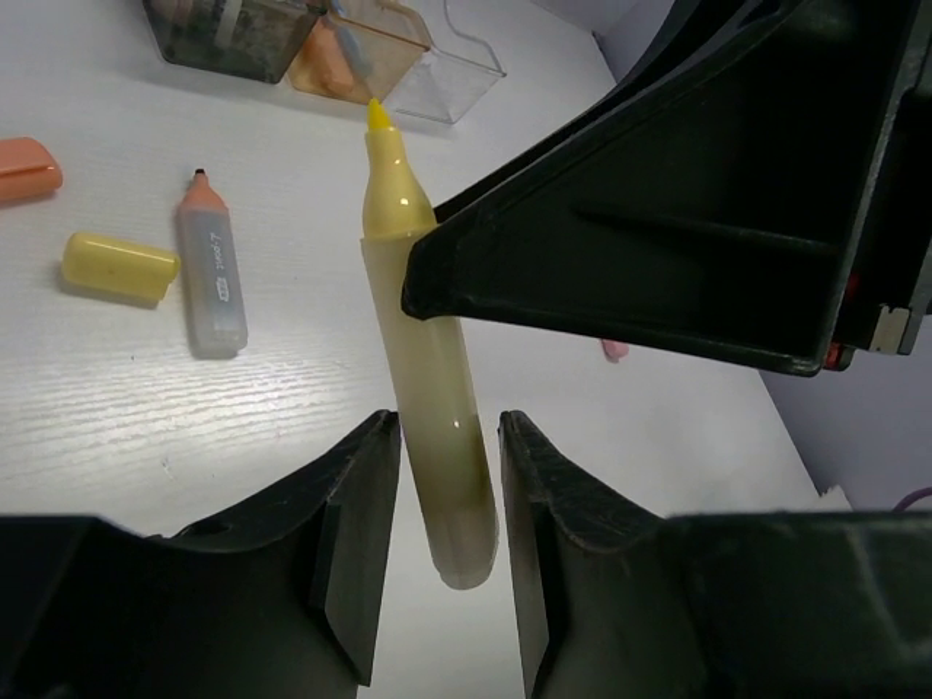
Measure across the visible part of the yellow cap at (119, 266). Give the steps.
Actual size ~ 2.3 cm
Opposite edges: (114, 292), (126, 241)
Size in the image = sqrt((126 - 114)**2 + (292 - 241)**2) = 52 px
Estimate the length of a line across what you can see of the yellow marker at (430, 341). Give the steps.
Actual size ~ 1.6 cm
Opposite edges: (386, 351), (460, 335)
Size in the image = sqrt((460 - 386)**2 + (351 - 335)**2) = 76 px
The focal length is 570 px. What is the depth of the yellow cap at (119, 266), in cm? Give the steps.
Distance = focal length * actual size / size in the image = 570 * 2.3 / 52 = 25.2 cm
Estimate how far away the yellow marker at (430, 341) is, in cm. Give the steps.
Distance = focal length * actual size / size in the image = 570 * 1.6 / 76 = 12.0 cm
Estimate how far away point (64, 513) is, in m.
0.208
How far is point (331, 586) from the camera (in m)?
0.081
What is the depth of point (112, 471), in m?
0.223
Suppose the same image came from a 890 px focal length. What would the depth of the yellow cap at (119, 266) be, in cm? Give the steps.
Distance = focal length * actual size / size in the image = 890 * 2.3 / 52 = 39.4 cm
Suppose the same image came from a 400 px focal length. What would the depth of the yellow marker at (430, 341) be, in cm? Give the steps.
Distance = focal length * actual size / size in the image = 400 * 1.6 / 76 = 8.4 cm
